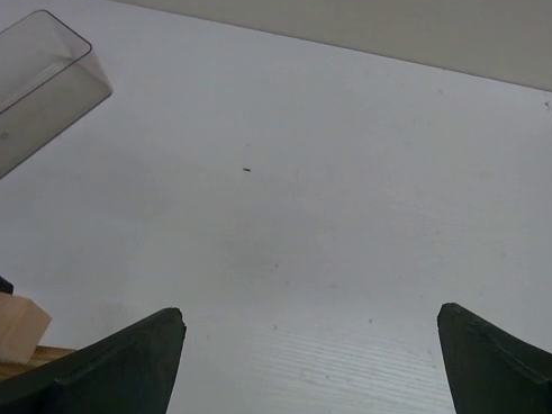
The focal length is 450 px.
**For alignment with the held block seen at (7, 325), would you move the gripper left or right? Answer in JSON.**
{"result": "left"}

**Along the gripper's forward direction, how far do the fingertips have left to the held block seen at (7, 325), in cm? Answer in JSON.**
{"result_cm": 4.5}

